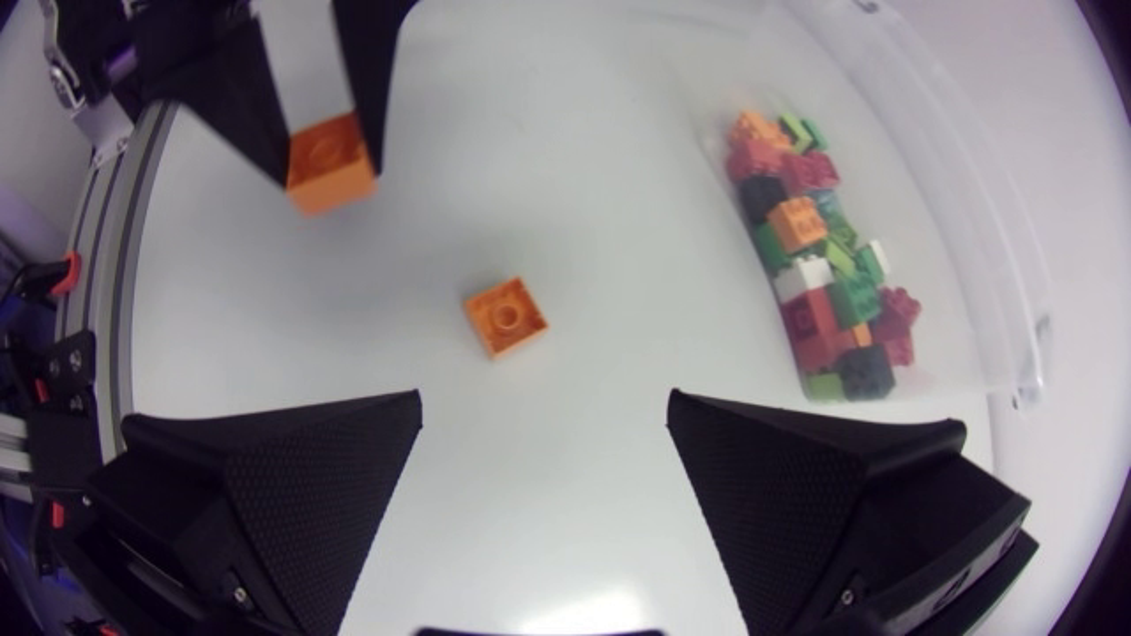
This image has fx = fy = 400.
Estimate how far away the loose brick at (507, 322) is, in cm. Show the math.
True span ≈ 3.2 cm
Opposite edges: (489, 289), (519, 343)
Apparent span = √((519 - 489)² + (343 - 289)²) = 62 px
Distance = focal length × true span / apparent span = 400 × 3.2 / 62 = 20.6 cm
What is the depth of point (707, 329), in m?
0.240
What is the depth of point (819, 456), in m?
0.046
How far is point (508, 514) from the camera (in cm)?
18.5
